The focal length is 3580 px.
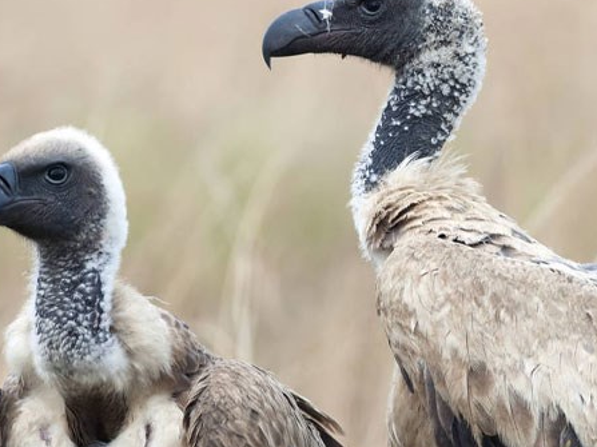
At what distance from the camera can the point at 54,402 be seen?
36.8ft

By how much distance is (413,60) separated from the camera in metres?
12.4

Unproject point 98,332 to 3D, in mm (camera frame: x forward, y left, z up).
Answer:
(11094, 621, -340)

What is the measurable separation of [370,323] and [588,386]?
7278 millimetres

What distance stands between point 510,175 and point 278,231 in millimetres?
1798

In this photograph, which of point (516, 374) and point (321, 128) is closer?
point (516, 374)

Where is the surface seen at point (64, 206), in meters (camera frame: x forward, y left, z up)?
(11.28, 0.74, 0.05)

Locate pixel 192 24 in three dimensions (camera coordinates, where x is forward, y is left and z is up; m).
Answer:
(23.57, 0.70, 1.31)

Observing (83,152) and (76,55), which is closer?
(83,152)

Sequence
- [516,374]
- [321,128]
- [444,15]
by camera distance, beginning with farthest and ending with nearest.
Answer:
[321,128] → [444,15] → [516,374]

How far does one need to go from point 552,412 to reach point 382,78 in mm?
12192

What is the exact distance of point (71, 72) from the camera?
22.4 metres

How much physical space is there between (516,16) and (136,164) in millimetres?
4151

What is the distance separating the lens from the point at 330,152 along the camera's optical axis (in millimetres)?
22484

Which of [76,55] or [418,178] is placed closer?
[418,178]

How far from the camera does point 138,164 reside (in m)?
20.2

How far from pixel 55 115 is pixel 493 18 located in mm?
3873

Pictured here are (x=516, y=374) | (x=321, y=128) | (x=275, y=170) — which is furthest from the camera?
(x=321, y=128)

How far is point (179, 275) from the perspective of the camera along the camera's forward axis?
1641 centimetres

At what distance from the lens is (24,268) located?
1769 cm

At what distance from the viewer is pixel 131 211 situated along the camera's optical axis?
1923 cm

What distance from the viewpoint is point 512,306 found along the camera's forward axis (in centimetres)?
1017

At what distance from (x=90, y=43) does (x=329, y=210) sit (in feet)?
7.48
